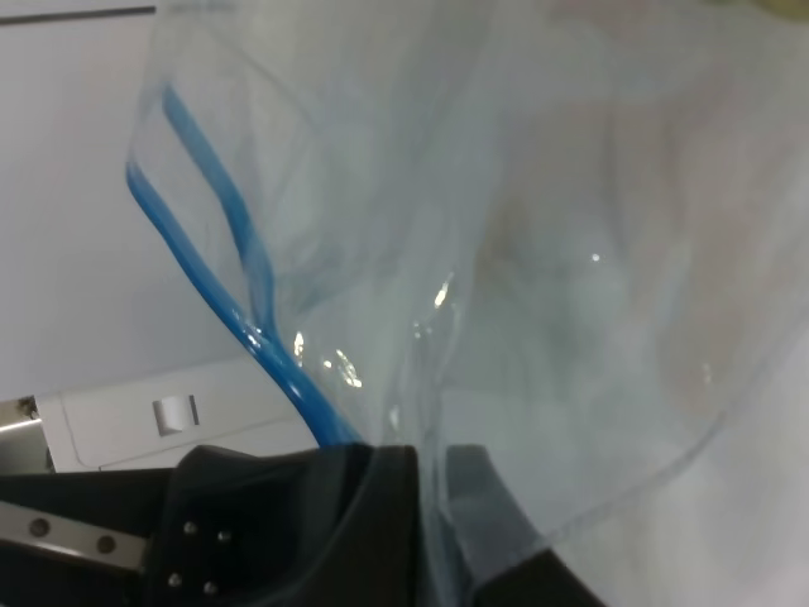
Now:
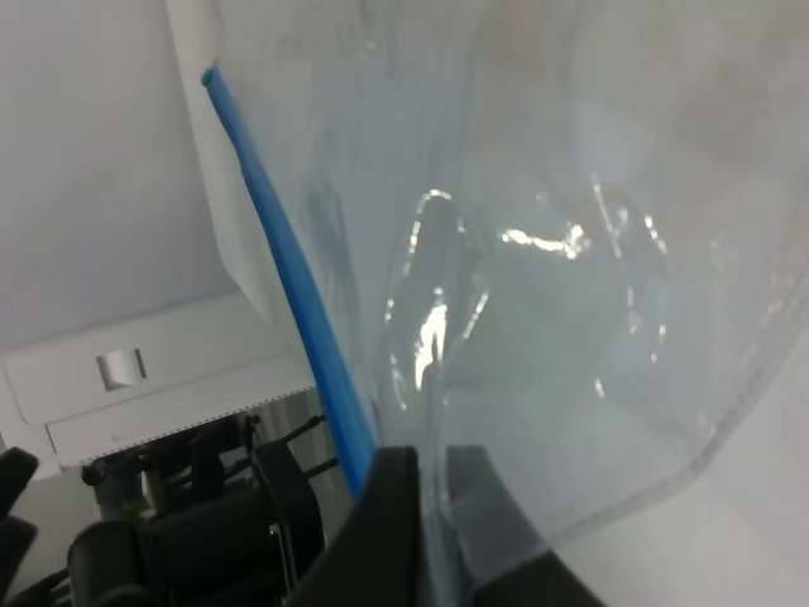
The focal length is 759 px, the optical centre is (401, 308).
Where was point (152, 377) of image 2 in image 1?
[203, 424]
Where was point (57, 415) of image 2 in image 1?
[111, 458]
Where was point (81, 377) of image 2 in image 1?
[136, 421]
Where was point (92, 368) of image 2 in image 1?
[148, 413]
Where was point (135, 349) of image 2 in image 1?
[190, 396]
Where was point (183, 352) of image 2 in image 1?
[236, 400]
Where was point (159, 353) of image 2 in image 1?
[213, 401]
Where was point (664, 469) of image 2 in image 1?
[730, 552]
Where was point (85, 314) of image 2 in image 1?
[148, 361]
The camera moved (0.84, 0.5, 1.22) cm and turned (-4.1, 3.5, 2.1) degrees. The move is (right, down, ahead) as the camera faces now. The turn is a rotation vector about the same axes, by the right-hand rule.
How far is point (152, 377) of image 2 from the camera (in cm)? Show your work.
In image 1: (203, 424)
Lens distortion: small
Without the rotation = (203, 424) rotated by (4.1, -3.5, -2.1) degrees = (158, 379)
Disparity in x = 158 - 152 = 6 px, too small to triangulate
Depth ~ 156.8 cm
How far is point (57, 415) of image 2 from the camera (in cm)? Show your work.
In image 1: (111, 458)
Lens distortion: small
Without the rotation = (111, 458) rotated by (4.1, -3.5, -2.1) degrees = (65, 417)
Disparity in x = 65 - 57 = 8 px, too small to triangulate
Depth ~ 155.4 cm
